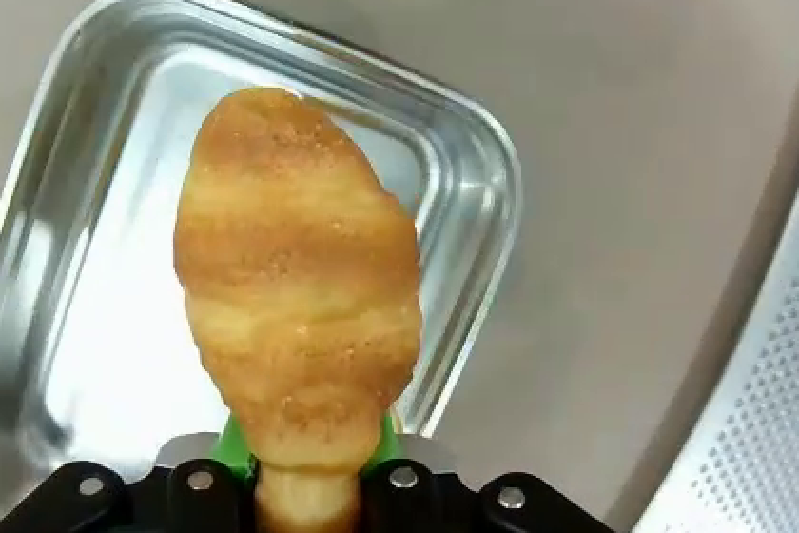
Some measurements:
In terms of the image's left and right, which way does the perforated silver metal tray at (790,509) go to reach the bread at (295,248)?
Options: right | left
Answer: left
Tell me whether the perforated silver metal tray at (790,509) needs to go down or up in the image to reach the bread.
Options: down | up
Answer: up
Does the bread come in wider than 8 centimetres?
Options: Yes | No
Answer: No
The bread is the goal; which way does the perforated silver metal tray at (790,509) move relative to the camera: farther or closer?
Options: farther | closer
Answer: closer
